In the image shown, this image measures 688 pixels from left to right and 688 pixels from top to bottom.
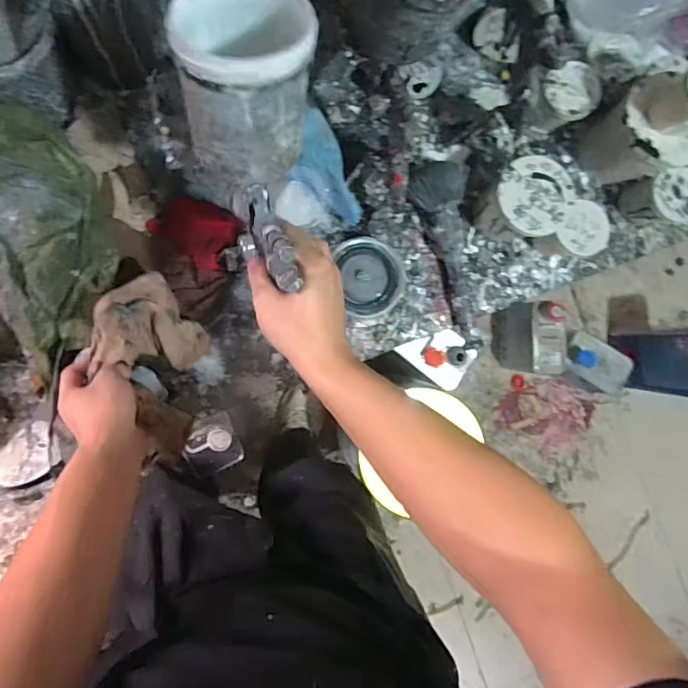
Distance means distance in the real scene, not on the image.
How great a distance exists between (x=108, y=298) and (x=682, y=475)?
4.778 feet

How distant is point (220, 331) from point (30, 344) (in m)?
0.21

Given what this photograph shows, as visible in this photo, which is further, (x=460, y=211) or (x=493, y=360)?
(x=493, y=360)

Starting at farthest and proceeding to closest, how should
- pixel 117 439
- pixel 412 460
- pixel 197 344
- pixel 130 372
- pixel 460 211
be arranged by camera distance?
pixel 460 211, pixel 197 344, pixel 130 372, pixel 117 439, pixel 412 460

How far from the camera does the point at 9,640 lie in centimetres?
33.6

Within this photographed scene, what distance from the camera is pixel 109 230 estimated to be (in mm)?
607

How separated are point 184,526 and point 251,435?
718 mm

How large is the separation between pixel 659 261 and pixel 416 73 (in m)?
1.09

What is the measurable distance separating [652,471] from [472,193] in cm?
108.1

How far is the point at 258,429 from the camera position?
134.1 centimetres

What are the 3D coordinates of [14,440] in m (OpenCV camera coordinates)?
(-0.609, 0.175, 0.959)

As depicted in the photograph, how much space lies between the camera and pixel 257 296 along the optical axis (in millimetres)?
444

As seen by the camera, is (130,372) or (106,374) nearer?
(106,374)

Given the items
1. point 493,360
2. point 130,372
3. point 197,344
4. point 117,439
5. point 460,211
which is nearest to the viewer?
point 117,439

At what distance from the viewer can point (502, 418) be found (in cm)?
140.1

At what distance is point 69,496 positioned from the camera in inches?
16.27

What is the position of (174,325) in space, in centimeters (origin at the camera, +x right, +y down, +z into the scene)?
(-19.4, -2.3, 59.1)

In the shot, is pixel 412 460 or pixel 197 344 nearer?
pixel 412 460

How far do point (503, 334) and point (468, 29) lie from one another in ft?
2.74

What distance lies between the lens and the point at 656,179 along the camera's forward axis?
661mm

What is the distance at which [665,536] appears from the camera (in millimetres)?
1419

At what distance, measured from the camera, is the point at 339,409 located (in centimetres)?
42.8

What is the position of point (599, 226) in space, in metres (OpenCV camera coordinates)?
(0.304, -0.144, 0.643)
